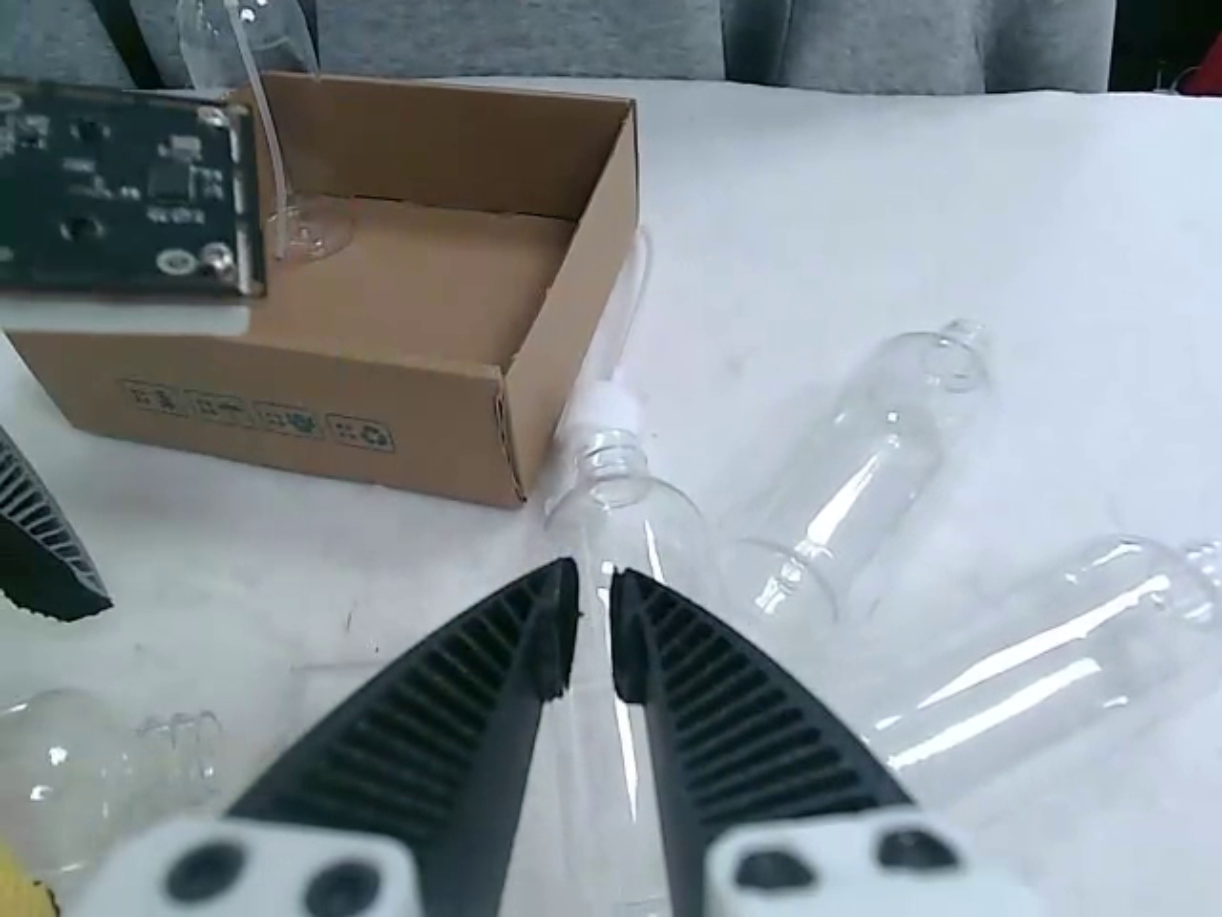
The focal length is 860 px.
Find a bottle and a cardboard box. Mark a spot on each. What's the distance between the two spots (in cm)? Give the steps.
Bottle: at (816, 524), depth ≈ 27.1 cm
Cardboard box: at (409, 362), depth ≈ 23.2 cm
Difference in the image plane ≈ 12.7 cm
Depth difference = 27.1 − 23.2 = 3.9 cm
Straight-line distance = √(difference in the image plane² + depth difference²) = √(12.7² + 3.9²) = 13.3 cm
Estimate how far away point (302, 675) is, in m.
0.235
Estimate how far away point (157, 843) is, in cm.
7.3
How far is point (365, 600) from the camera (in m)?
0.251
